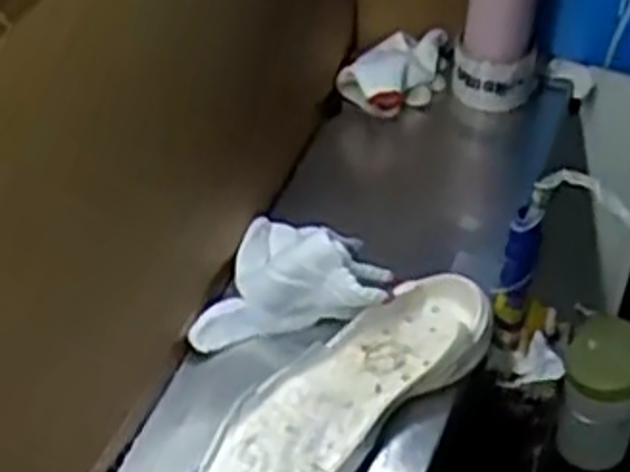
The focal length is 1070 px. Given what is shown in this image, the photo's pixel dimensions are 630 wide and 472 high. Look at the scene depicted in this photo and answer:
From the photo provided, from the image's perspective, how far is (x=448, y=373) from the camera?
2.711 ft

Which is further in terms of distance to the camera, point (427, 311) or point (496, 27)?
point (496, 27)

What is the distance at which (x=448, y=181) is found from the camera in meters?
1.156

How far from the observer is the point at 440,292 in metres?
0.871

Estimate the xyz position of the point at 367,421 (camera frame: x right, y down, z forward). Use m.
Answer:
(0.039, 0.137, 0.786)

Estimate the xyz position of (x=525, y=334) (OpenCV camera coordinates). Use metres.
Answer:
(0.176, 0.083, 0.882)

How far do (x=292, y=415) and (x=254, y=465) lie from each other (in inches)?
2.27

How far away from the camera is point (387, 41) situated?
1133 mm

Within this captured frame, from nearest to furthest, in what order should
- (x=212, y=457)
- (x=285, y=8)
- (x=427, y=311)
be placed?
(x=212, y=457)
(x=427, y=311)
(x=285, y=8)

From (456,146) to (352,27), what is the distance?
0.167m

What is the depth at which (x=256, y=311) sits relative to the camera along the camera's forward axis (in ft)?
2.860

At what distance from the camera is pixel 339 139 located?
1118mm

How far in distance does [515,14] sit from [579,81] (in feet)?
0.406

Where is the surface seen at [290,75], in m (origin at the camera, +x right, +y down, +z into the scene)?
(-0.022, -0.153, 1.029)

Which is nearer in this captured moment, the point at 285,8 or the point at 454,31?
the point at 285,8

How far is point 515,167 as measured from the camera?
117.1cm

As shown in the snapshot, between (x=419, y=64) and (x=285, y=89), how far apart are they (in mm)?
162

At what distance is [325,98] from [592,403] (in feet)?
1.328

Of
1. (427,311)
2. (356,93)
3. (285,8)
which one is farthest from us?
(356,93)

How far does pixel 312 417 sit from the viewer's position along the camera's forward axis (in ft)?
2.611

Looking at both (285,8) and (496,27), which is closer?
(285,8)

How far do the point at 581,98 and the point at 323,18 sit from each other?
0.315m

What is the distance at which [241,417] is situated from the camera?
820 mm
